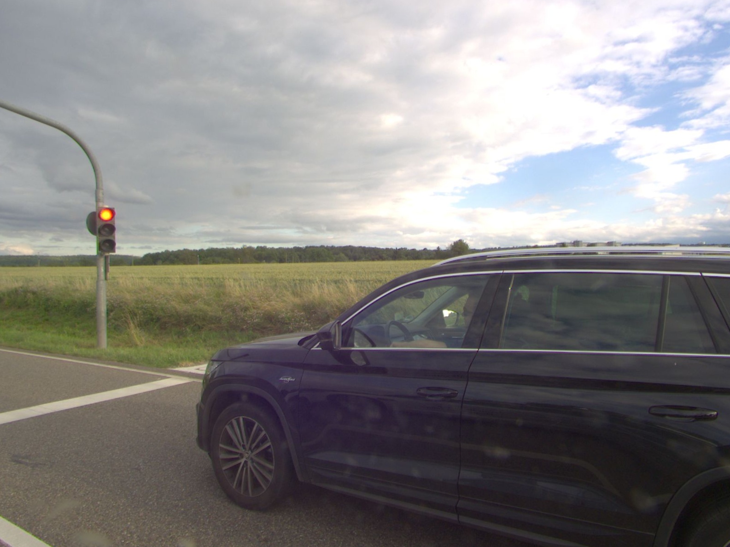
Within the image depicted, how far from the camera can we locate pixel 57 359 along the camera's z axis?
9.09 meters

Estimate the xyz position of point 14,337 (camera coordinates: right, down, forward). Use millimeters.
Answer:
(-10253, 1806, 12881)

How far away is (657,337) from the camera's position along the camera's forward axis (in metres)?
2.13

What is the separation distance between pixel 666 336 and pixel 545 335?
0.55 metres

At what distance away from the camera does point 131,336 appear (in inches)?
568

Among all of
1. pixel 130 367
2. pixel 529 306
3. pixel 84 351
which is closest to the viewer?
pixel 529 306

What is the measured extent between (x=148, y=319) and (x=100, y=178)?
520cm

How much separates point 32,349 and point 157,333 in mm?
3887

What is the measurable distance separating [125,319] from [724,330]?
672 inches

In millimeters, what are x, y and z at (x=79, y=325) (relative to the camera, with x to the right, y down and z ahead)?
(-10590, 1867, 16436)

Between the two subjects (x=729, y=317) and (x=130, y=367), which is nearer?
(x=729, y=317)

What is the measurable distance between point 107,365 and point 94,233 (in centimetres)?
430

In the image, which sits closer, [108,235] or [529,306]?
[529,306]

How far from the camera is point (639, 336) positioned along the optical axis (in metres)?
2.17

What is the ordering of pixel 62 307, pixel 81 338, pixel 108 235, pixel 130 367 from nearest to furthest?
1. pixel 130 367
2. pixel 108 235
3. pixel 81 338
4. pixel 62 307

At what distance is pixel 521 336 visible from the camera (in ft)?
7.61

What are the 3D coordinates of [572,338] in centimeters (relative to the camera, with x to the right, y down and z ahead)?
(104, 31, 230)

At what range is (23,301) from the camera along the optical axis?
67.0 ft

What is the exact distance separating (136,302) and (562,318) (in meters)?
16.0

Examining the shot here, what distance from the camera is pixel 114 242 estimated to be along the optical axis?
1124cm

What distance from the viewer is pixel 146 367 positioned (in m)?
8.19

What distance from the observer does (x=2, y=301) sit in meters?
21.7

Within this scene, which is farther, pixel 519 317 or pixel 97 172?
pixel 97 172
